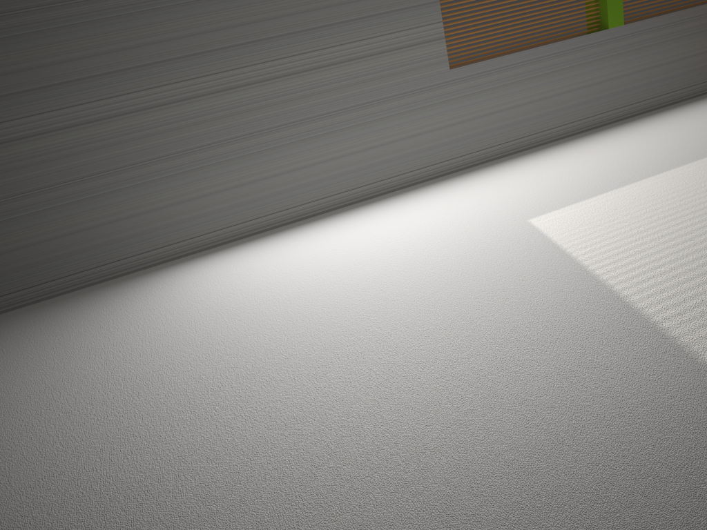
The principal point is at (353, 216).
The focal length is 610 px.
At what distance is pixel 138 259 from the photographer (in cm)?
345

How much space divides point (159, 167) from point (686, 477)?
2843 millimetres

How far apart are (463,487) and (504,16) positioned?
328 cm

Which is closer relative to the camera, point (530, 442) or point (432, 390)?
point (530, 442)

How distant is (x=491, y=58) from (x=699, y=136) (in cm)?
139

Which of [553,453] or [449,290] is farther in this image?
[449,290]

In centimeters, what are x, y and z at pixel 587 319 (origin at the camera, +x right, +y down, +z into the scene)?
(79, 35, 207)

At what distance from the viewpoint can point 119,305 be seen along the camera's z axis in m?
3.04

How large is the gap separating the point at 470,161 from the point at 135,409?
2.70 metres

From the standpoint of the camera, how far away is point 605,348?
190 cm

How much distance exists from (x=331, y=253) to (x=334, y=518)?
68.4 inches

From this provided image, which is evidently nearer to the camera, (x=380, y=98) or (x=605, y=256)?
(x=605, y=256)

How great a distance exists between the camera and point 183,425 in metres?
1.96

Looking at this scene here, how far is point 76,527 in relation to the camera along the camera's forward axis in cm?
162

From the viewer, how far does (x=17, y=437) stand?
2.09 m

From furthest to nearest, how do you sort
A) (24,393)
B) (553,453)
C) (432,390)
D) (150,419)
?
(24,393)
(150,419)
(432,390)
(553,453)

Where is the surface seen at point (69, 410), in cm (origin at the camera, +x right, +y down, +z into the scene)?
(-102, 70, 219)

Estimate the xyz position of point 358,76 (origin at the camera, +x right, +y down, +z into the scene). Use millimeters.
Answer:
(31, -838, 3669)

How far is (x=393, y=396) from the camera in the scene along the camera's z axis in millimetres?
1882

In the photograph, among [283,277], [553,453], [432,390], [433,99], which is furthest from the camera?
[433,99]

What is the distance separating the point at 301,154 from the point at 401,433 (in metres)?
2.22

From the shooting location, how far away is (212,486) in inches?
65.5

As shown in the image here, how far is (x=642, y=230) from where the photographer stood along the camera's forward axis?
264 cm
